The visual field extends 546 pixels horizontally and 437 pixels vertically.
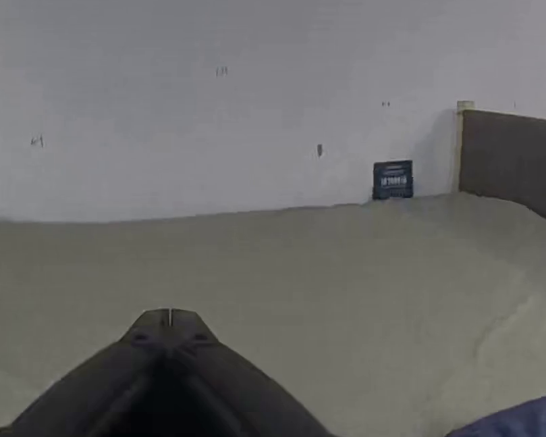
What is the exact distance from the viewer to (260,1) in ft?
3.743

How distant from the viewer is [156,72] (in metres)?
1.126

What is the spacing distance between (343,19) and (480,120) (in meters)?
0.624

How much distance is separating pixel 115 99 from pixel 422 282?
1029 millimetres

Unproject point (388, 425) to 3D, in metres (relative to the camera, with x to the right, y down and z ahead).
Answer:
(0.163, 0.272, 0.460)

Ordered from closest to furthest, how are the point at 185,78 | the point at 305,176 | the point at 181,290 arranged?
the point at 181,290 → the point at 185,78 → the point at 305,176

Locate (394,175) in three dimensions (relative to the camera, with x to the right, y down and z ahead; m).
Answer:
(0.475, -0.152, 1.456)

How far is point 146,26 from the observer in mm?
1072

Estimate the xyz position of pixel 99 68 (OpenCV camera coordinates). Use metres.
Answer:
(-0.548, -0.480, 1.073)

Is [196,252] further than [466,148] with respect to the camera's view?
No

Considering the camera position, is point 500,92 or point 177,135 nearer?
point 177,135

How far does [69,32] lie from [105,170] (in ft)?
1.592

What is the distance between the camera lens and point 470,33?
1378mm

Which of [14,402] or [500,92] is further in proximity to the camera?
[500,92]

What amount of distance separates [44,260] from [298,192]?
866 mm

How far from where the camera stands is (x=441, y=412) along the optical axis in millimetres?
474

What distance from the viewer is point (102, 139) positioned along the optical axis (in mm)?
1145

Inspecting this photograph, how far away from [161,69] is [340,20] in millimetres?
655

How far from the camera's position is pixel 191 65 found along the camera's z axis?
114.9cm

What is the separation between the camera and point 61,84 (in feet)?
3.462

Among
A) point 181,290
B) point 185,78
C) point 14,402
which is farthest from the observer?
point 185,78

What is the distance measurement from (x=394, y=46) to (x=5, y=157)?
1.467 metres

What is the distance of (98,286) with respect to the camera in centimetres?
75.0
